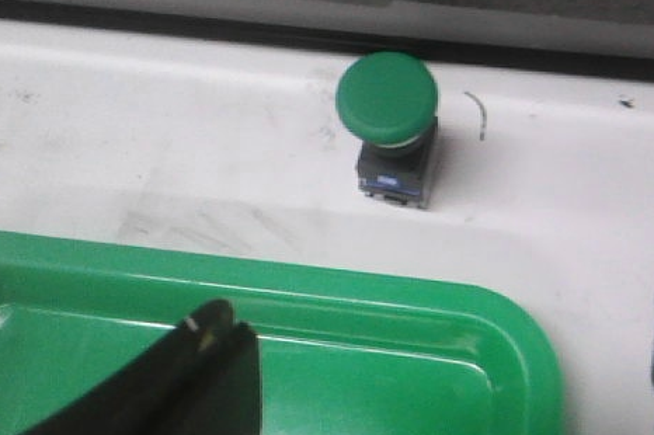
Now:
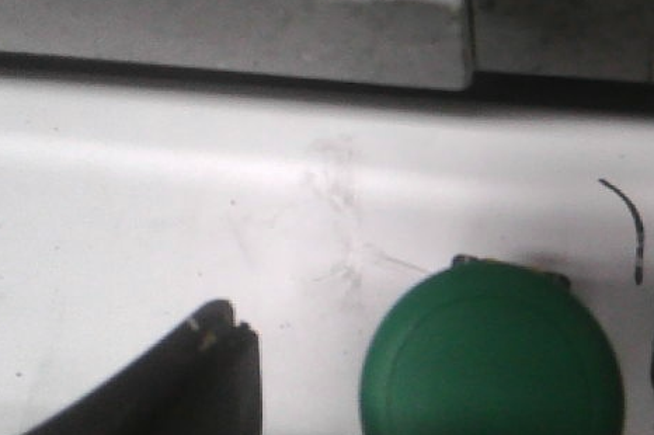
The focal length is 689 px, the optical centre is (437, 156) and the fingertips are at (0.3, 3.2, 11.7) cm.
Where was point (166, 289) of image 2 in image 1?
[228, 137]
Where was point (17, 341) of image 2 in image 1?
[140, 160]
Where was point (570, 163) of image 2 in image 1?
[449, 83]
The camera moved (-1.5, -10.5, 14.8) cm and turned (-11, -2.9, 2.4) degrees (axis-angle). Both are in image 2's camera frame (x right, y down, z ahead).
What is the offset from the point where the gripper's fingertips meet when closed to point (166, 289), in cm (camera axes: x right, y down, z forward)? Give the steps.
Match in image 1: (228, 137)
Lens distortion: small
Corrected for the turn = (228, 137) rotated by (11, 2.9, -2.4) degrees = (258, 12)
Disparity in y = 12 - 289 = -277 px
Pixels from centre = 12 - 156 = -144 px
Depth = (focal length * move down - pixels from centre * move ahead) / disparity = (689 * (-10.5) - (-144) * 14.8) / (-277) = (-7234.5 - (-2131.2)) / (-277) = -5103.3 / (-277) = 18.4 cm
Right of the camera = (x - centre x) * depth / focal length = (166 - 437) * 18.4 / 689 = -7.2 cm
Down from the camera = (y - centre y) * depth / focal length = (289 - 156) * 18.4 / 689 = 3.6 cm
From the fingertips = (right, down, depth) - fingertips = (-7.2, 3.6, 18.4) - (0.3, 3.2, 11.7) = (-7.5, 0.4, 6.7) cm
Between the fingers? no
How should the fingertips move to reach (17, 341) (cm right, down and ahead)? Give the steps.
Match in image 1: (140, 160)
Lens distortion: small
Corrected for the turn = (140, 160) rotated by (11, 2.9, -2.4) degrees = (174, 39)
Disparity in y = 39 - 341 = -302 px
Pixels from centre = 39 - 156 = -117 px
Depth = (focal length * move down - pixels from centre * move ahead) / disparity = (689 * (-10.5) - (-117) * 14.8) / (-302) = (-7234.5 - (-1731.6)) / (-302) = -5502.9 / (-302) = 18.2 cm
Right of the camera = (x - centre x) * depth / focal length = (17 - 437) * 18.2 / 689 = -11.1 cm
Down from the camera = (y - centre y) * depth / focal length = (341 - 156) * 18.2 / 689 = 4.9 cm
From the fingertips = (right, down, depth) - fingertips = (-11.1, 4.9, 18.2) - (0.3, 3.2, 11.7) = (-11.4, 1.7, 6.5) cm
Between the fingers? no
